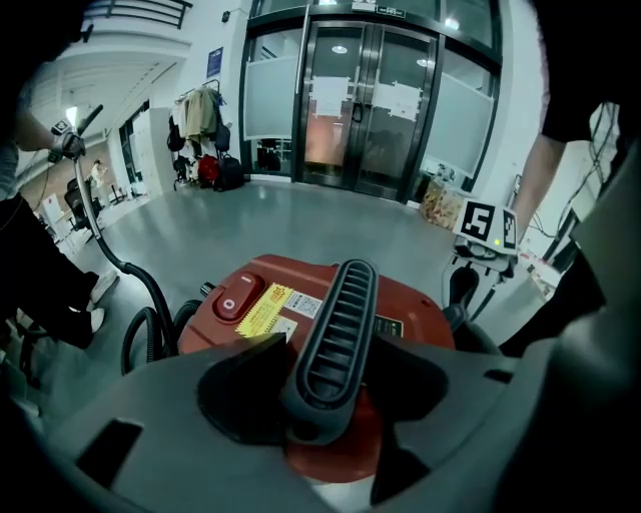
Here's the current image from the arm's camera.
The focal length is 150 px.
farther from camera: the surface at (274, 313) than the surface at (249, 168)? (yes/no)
no
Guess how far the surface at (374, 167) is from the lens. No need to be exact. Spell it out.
one hundred eighty-six centimetres
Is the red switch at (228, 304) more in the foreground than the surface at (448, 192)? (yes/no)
yes
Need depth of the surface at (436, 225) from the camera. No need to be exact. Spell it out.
one hundred fifty-eight centimetres
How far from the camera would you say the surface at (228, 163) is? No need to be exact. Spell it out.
one hundred sixty-three centimetres
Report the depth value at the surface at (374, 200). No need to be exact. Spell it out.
one hundred ninety-two centimetres
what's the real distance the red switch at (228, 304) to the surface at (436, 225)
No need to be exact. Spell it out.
two hundred ten centimetres
